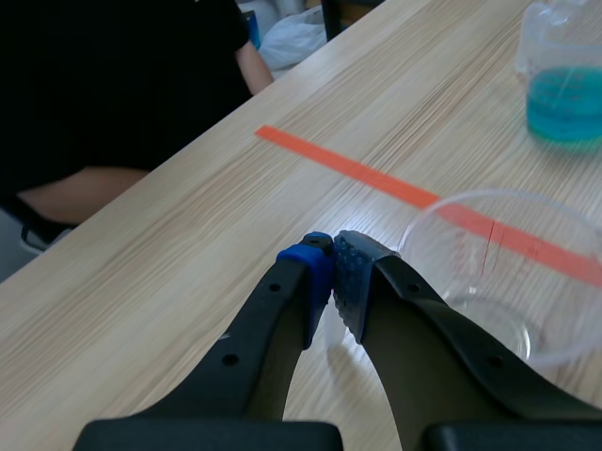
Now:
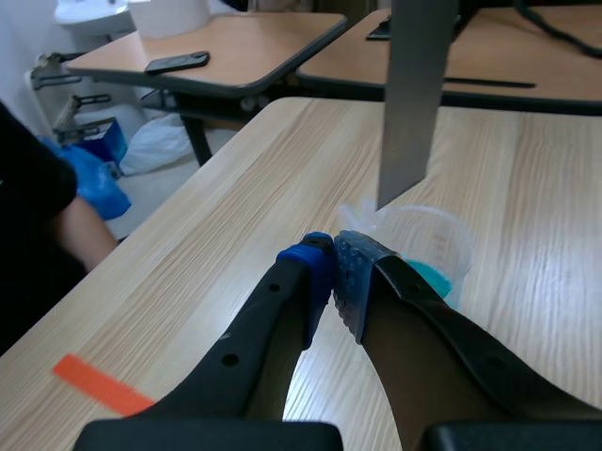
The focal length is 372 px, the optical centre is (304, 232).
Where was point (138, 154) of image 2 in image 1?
[271, 50]
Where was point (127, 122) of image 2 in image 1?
[263, 17]
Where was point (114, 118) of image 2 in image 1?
[253, 12]
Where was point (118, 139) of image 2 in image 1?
[254, 33]
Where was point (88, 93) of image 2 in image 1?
out of view
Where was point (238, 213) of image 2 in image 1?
[405, 45]
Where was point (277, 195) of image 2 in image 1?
[445, 33]
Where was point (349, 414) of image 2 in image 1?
[504, 178]
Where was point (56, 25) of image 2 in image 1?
out of view
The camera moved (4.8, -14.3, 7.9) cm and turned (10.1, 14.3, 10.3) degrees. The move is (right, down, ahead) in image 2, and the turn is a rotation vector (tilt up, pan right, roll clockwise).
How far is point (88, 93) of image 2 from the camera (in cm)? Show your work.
Match in image 1: out of view, so can't triangulate
Depth: about 231.5 cm
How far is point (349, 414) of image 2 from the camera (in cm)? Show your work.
Match in image 1: (504, 178)
Lens distortion: small
Without the rotation = (504, 178) rotated by (-10.1, -14.3, -10.3) degrees = (389, 222)
Shift in y = 222 - 414 = -192 px
Pixels from centre = 222 - 232 = -10 px
Depth = (focal length * move down - pixels from centre * move ahead) / shift = (372 * (-14.3) - (-10) * 7.9) / (-192) = (-5319.6 - (-79)) / (-192) = -5240.6 / (-192) = 27.3 cm
